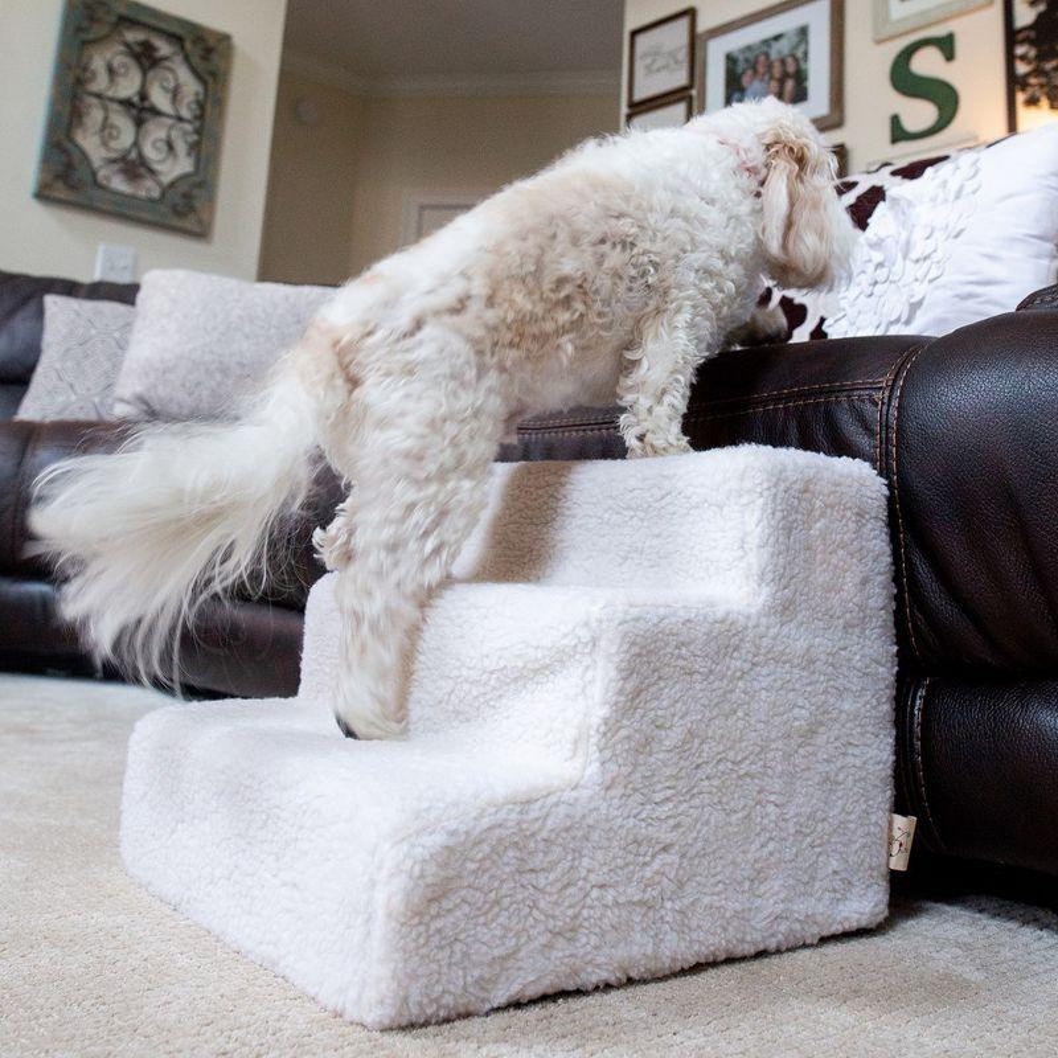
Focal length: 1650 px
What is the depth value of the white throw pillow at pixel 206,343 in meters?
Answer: 2.76m
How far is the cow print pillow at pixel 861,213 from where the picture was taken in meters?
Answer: 2.17m
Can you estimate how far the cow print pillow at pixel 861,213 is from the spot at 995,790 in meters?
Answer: 0.92m
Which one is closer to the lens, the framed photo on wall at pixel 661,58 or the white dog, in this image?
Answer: the white dog
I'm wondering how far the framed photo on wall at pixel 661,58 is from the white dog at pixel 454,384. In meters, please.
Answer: 2.37m
